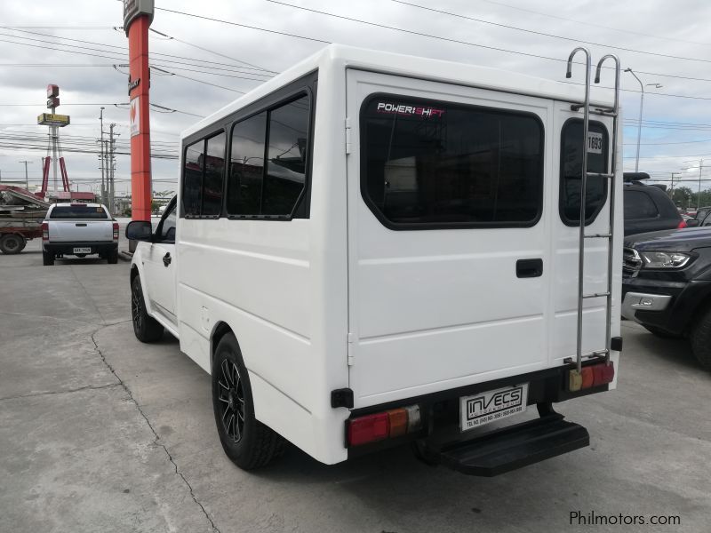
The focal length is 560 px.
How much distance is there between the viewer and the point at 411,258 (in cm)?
261

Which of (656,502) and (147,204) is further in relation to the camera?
(147,204)

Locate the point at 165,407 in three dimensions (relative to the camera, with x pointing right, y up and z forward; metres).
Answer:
(-1.55, -1.15, 4.53)

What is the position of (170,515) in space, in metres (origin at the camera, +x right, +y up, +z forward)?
(-0.98, -1.31, 2.92)

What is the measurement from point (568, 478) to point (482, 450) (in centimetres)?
92

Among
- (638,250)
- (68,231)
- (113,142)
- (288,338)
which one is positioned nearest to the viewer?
(288,338)

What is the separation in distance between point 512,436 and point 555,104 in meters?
1.82

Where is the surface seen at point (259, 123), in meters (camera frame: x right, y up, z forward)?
(-0.53, 0.79, 3.09)

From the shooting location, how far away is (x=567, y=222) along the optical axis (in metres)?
3.11

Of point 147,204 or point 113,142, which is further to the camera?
point 113,142

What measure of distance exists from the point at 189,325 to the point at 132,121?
48.0 feet

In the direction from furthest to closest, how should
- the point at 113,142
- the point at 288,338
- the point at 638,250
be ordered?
the point at 113,142 > the point at 638,250 > the point at 288,338

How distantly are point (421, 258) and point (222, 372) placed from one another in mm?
1684

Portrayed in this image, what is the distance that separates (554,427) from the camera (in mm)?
3096

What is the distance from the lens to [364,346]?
8.23 ft

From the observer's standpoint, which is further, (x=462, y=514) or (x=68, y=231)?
(x=68, y=231)

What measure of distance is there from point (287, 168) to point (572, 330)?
1853mm

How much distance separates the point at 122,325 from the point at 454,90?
6.50 meters

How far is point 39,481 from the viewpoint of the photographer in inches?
130

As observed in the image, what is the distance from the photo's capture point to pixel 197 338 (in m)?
4.16

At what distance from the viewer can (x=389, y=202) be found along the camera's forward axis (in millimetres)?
2561

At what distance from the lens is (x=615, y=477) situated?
334 cm

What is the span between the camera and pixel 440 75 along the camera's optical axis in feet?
8.66
